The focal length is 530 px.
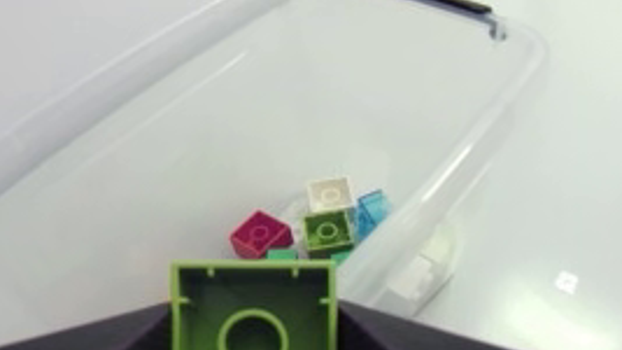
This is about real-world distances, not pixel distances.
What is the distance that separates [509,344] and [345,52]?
8.67 inches

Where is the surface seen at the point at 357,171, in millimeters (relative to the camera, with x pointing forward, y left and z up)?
(440, -39, 3)

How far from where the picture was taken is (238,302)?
0.335ft

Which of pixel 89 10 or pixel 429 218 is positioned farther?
pixel 89 10

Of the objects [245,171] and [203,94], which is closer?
[203,94]

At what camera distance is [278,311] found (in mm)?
101

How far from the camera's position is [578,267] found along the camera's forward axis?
0.351 metres

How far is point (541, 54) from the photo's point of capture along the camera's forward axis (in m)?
0.230

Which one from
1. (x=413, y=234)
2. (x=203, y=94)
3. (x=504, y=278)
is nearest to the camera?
(x=413, y=234)

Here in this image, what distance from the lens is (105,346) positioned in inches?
2.62

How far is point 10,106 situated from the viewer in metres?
0.448

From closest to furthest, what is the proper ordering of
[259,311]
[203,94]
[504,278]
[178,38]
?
[259,311]
[178,38]
[203,94]
[504,278]

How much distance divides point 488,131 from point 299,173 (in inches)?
9.76

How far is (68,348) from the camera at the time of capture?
6.4cm

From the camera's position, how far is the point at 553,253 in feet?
1.191

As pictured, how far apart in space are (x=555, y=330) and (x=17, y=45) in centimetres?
50.6

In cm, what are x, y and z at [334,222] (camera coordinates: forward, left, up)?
(37.6, -1.7, -3.4)

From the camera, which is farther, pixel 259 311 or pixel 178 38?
pixel 178 38

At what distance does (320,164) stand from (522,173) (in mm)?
173

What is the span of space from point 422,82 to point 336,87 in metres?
0.078

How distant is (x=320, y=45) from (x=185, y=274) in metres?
0.279

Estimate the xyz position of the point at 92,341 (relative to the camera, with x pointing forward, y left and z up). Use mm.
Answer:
(69, 31, -24)

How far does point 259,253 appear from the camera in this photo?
35.4 cm
